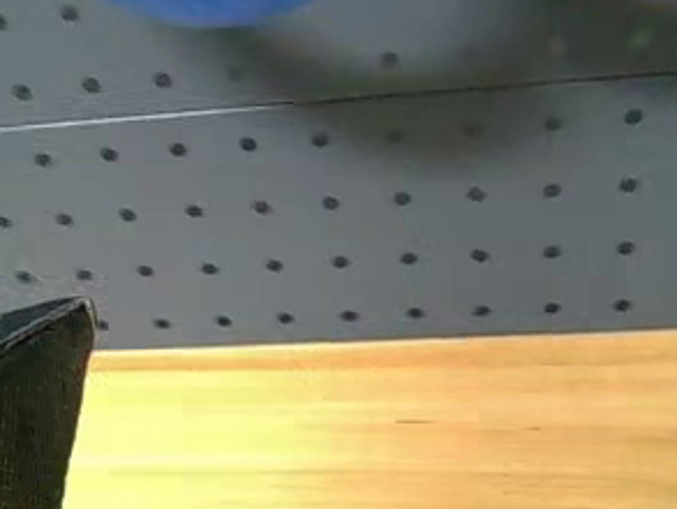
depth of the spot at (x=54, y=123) 29 centimeters
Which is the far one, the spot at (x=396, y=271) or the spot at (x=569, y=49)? the spot at (x=396, y=271)
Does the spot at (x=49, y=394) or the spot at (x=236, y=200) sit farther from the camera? the spot at (x=236, y=200)
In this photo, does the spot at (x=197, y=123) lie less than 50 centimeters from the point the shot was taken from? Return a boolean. true
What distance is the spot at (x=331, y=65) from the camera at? 27 centimeters
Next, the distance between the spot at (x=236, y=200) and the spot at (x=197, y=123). 3 centimeters
